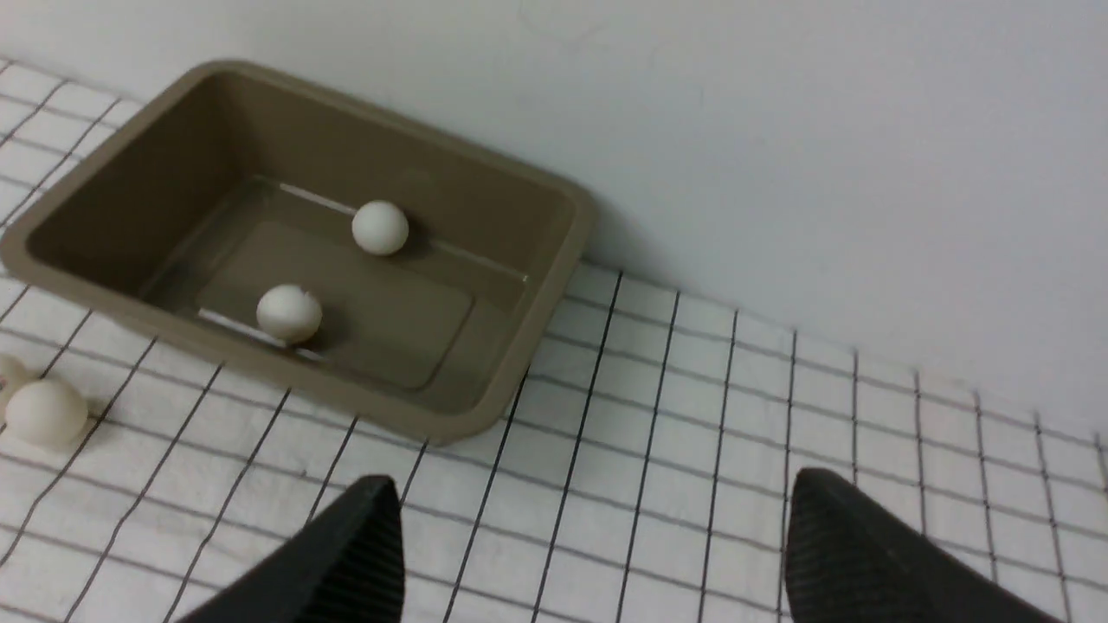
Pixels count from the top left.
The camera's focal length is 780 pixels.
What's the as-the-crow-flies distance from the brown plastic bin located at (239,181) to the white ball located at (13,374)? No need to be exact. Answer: 9 in
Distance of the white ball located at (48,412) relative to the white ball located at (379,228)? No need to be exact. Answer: 9 in
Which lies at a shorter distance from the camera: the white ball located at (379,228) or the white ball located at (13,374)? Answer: The white ball located at (13,374)
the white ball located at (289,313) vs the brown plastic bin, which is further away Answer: The brown plastic bin
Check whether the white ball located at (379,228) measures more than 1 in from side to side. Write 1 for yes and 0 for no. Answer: 1
